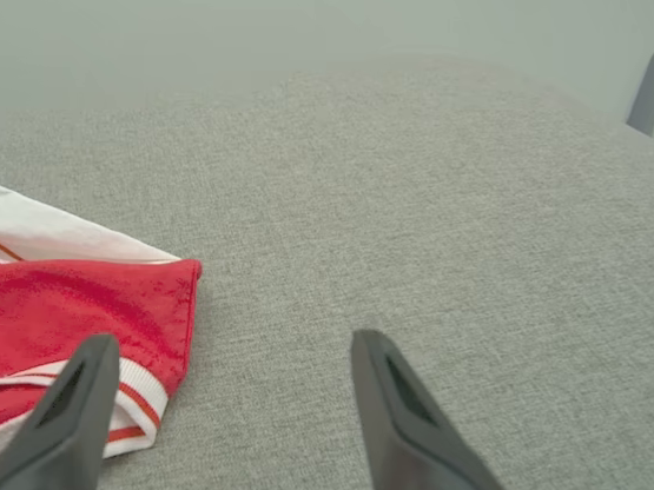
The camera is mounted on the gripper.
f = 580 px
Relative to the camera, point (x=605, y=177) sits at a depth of 13.7 inches.
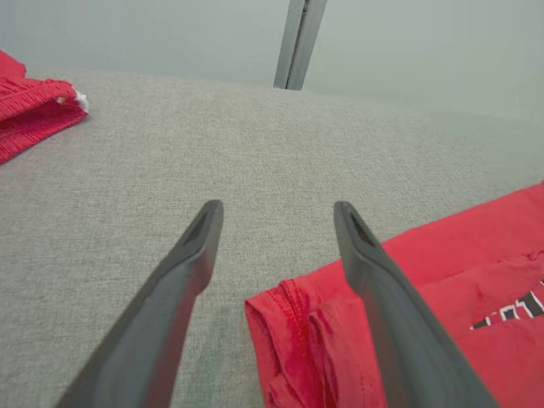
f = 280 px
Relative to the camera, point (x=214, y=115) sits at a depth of 11.4 inches.
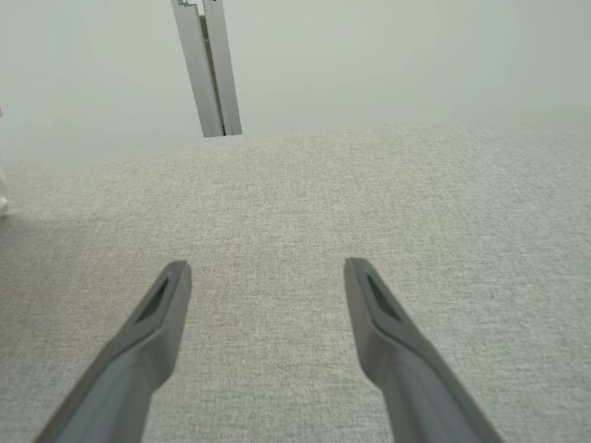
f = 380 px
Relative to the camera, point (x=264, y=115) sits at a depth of 28.1 inches.
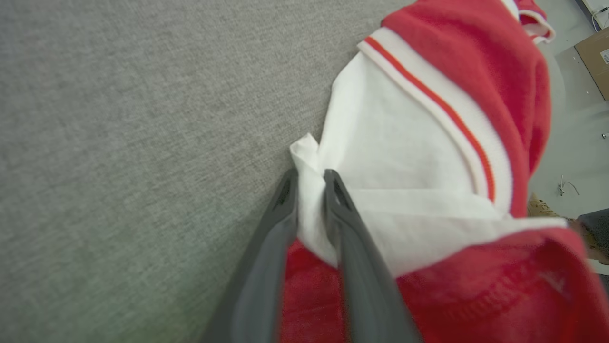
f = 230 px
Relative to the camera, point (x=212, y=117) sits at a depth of 3.5 inches.
